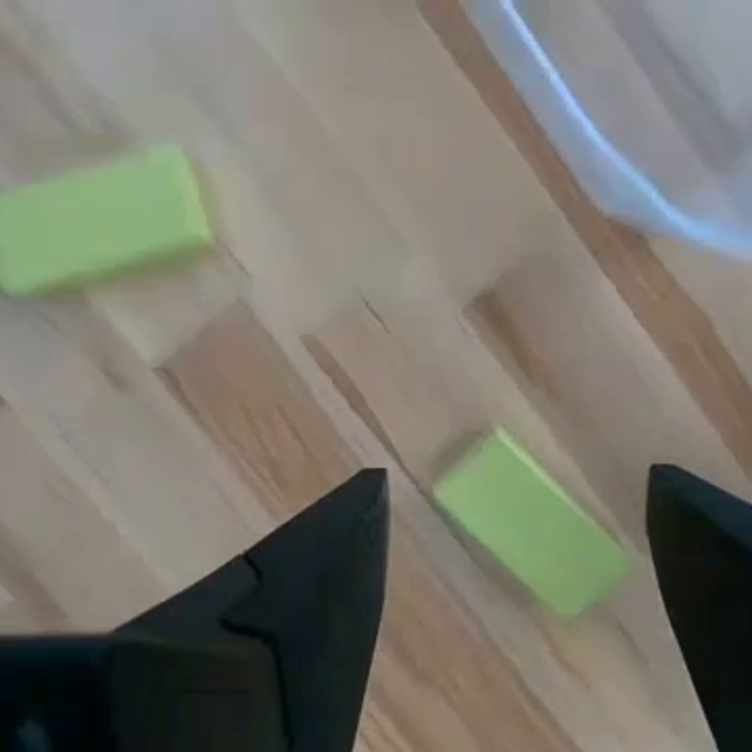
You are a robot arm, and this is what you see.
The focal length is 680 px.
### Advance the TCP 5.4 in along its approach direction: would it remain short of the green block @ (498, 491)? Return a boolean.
false

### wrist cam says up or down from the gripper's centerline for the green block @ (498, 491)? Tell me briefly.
Down, toward the green block @ (498, 491).

